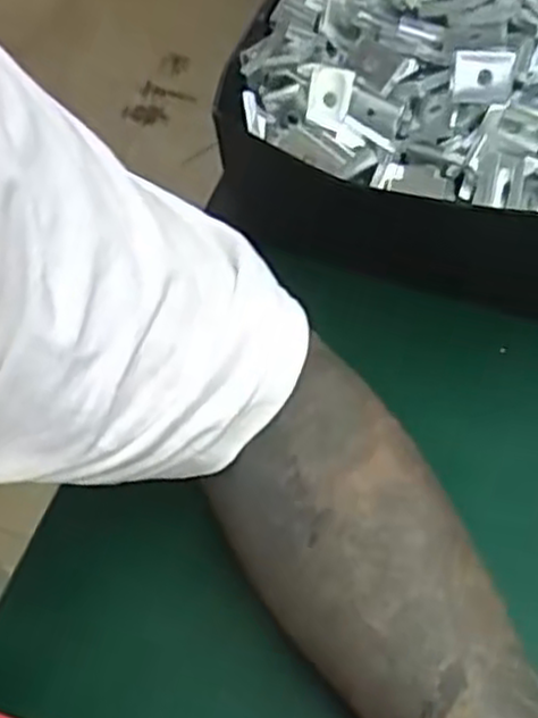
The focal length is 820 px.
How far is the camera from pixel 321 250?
43.1cm

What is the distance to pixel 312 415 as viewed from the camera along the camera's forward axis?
1.006 ft

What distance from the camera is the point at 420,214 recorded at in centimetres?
36.6

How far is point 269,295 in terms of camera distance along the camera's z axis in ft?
1.045

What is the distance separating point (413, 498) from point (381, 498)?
1.2 centimetres

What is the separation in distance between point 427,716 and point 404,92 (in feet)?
0.887

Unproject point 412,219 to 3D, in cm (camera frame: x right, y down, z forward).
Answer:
(6.5, -6.0, 37.3)

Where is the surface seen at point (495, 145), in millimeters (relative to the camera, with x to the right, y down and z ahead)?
(101, -91, 372)

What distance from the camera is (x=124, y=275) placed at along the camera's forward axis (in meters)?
0.261

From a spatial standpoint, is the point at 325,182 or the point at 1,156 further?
the point at 325,182

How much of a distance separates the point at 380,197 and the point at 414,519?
0.488ft

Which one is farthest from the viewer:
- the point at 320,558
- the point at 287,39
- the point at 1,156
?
the point at 287,39

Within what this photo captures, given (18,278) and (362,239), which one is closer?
(18,278)

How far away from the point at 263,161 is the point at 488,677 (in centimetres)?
25.0

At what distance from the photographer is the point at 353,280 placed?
43.8 cm

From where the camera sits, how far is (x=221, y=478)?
32.2cm

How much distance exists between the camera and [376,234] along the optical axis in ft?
1.300

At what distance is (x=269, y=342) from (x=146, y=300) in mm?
56

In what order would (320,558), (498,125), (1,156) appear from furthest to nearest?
(498,125) > (320,558) > (1,156)

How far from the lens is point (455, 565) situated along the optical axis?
0.285m

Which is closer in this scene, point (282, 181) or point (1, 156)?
point (1, 156)

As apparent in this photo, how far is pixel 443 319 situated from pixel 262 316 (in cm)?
14.2

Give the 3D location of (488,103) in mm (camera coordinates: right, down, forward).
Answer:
(101, -112, 385)
